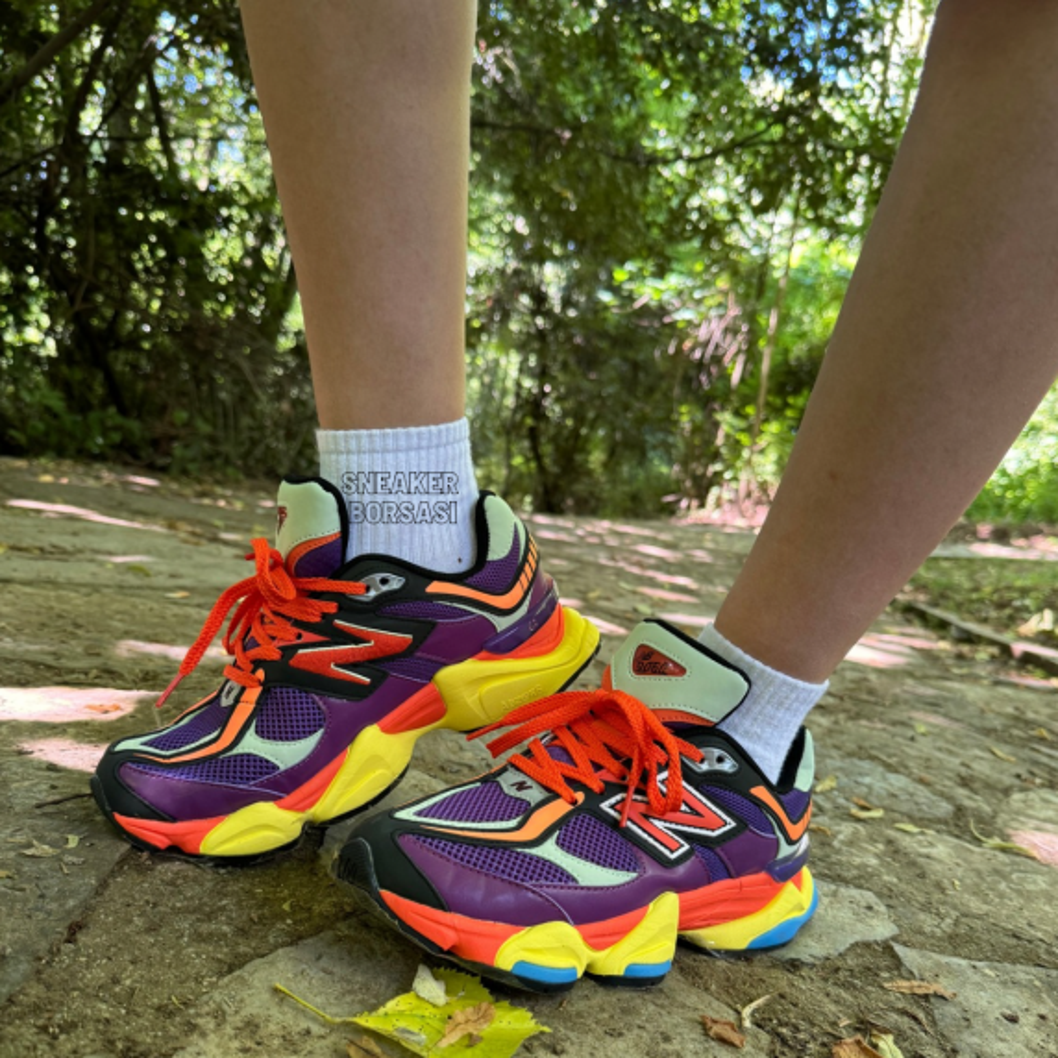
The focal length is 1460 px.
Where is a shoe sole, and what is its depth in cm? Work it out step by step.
Position in the image: (381, 748)
Opposite edges: (141, 848), (596, 637)
Apparent size = sqrt((596 - 141)^2 + (848 - 637)^2) = 502 px
True size ≈ 25.2 cm
Distance from the camera = focal length * true size / apparent size = 1460 * 25.2 / 502 = 73.3 cm
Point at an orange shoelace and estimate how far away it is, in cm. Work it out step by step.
Position in the image: (598, 744)
Opposite edges: (483, 727), (700, 759)
Apparent size = sqrt((700 - 483)^2 + (759 - 727)^2) = 219 px
True size ≈ 10.4 cm
Distance from the camera = focal length * true size / apparent size = 1460 * 10.4 / 219 = 69.3 cm
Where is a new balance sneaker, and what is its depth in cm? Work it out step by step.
Position in the image: (337, 679)
Opposite edges: (108, 816), (537, 565)
Apparent size = sqrt((537 - 108)^2 + (816 - 565)^2) = 497 px
True size ≈ 24.6 cm
Distance from the camera = focal length * true size / apparent size = 1460 * 24.6 / 497 = 72.3 cm
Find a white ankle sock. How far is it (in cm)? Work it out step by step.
Position in the image: (405, 491)
Opposite edges: (319, 430), (474, 548)
Apparent size = sqrt((474 - 319)^2 + (548 - 430)^2) = 195 px
True size ≈ 10.0 cm
Distance from the camera = focal length * true size / apparent size = 1460 * 10.0 / 195 = 74.9 cm
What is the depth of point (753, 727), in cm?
70.1
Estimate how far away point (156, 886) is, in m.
0.652
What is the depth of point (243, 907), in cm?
65.1
